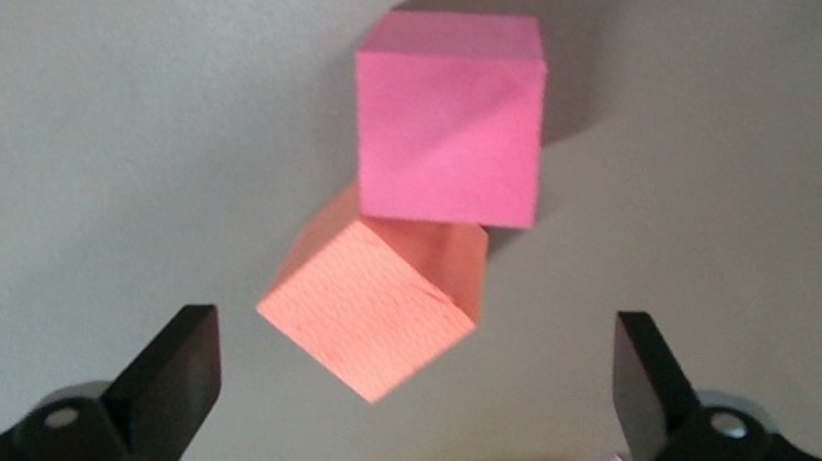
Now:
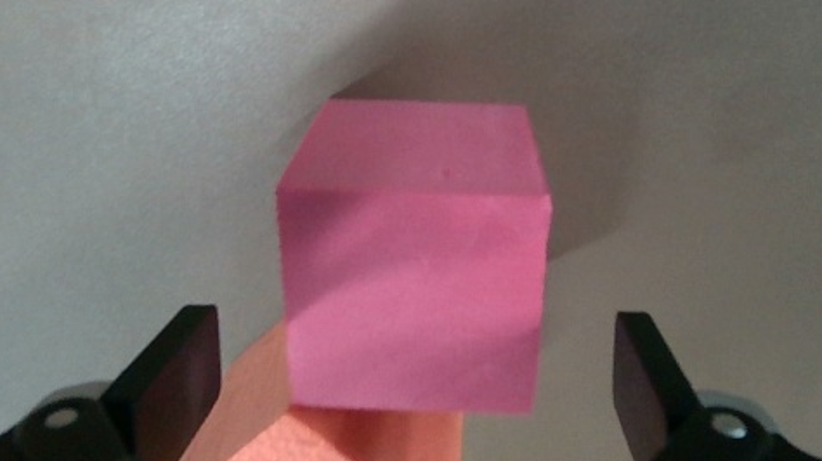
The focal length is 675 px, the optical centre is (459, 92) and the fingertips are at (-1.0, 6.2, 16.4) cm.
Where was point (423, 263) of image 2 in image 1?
[457, 109]
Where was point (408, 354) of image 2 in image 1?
[443, 178]
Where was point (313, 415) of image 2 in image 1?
[375, 223]
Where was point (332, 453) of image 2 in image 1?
[388, 251]
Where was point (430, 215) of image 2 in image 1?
[462, 75]
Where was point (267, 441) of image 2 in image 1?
[343, 240]
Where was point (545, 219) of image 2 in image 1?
[541, 77]
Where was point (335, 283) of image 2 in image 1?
[395, 123]
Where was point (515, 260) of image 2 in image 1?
[520, 107]
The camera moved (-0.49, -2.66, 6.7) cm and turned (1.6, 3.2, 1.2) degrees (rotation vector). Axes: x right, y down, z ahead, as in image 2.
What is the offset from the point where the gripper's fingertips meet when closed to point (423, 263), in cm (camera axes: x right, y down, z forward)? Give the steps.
In image 1: (457, 109)
Lens distortion: small
Corrected for the turn = (457, 109) rotated by (-1.6, -3.2, -1.2) degrees = (420, 128)
Disparity in y = 128 - 263 = -135 px
Pixels from centre = 128 - 92 = 36 px
Depth = (focal length * move down - pixels from centre * move ahead) / disparity = (675 * (-2.66) - 36 * 6.7) / (-135) = (-1795.5 - 241.2) / (-135) = -2036.7 / (-135) = 15.1 cm
Right of the camera = (x - centre x) * depth / focal length = (423 - 459) * 15.1 / 675 = -0.8 cm
Down from the camera = (y - centre y) * depth / focal length = (263 - 92) * 15.1 / 675 = 3.8 cm
Offset = (right, down, depth) - fingertips = (-0.8, 3.8, 15.1) - (-1.0, 6.2, 16.4) = (0.2, -2.4, -1.3) cm
Between the fingers? no
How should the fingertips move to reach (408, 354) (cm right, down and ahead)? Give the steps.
In image 1: (443, 178)
Lens distortion: small
Corrected for the turn = (443, 178) rotated by (-1.6, -3.2, -1.2) degrees = (407, 198)
Disparity in y = 198 - 354 = -156 px
Pixels from centre = 198 - 92 = 106 px
Depth = (focal length * move down - pixels from centre * move ahead) / disparity = (675 * (-2.66) - 106 * 6.7) / (-156) = (-1795.5 - 710.2) / (-156) = -2505.7 / (-156) = 16.1 cm
Right of the camera = (x - centre x) * depth / focal length = (408 - 459) * 16.1 / 675 = -1.2 cm
Down from the camera = (y - centre y) * depth / focal length = (354 - 92) * 16.1 / 675 = 6.2 cm
Offset = (right, down, depth) - fingertips = (-1.2, 6.2, 16.1) - (-1.0, 6.2, 16.4) = (-0.2, 0.0, -0.3) cm
Between the fingers? yes
